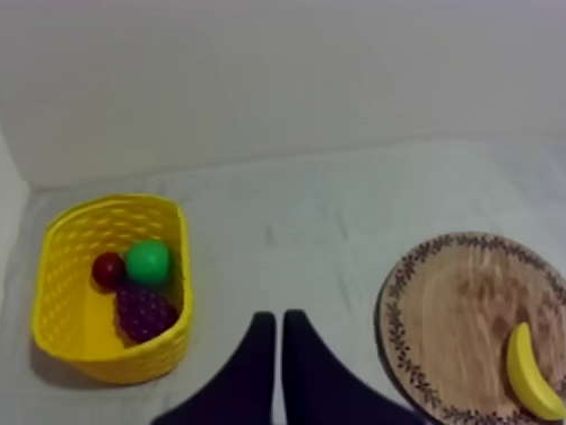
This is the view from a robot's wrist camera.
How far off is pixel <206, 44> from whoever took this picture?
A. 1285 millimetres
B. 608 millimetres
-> B
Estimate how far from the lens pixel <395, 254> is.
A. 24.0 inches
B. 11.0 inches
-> A
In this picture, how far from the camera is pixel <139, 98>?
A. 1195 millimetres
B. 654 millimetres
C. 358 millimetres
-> B
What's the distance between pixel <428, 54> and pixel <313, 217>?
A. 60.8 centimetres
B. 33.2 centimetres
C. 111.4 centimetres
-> B
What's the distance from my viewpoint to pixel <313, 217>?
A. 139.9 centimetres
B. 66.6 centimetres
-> B
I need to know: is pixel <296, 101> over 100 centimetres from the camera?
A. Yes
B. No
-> B
